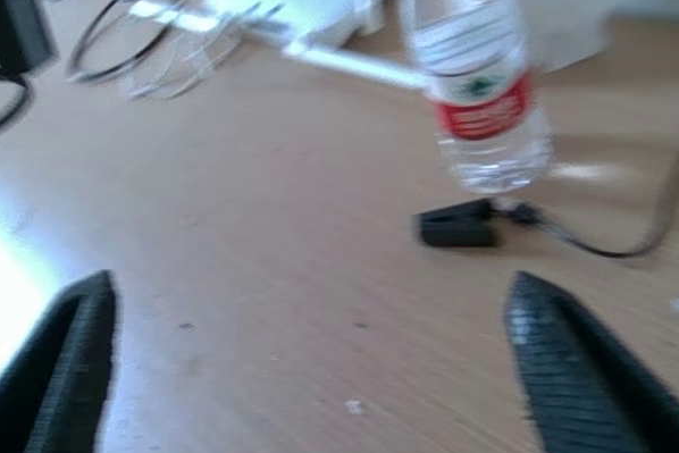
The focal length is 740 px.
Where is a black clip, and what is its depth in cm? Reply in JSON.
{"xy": [457, 225], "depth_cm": 50.2}
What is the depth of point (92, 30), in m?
0.96
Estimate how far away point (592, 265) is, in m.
0.46
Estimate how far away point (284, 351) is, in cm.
54.0
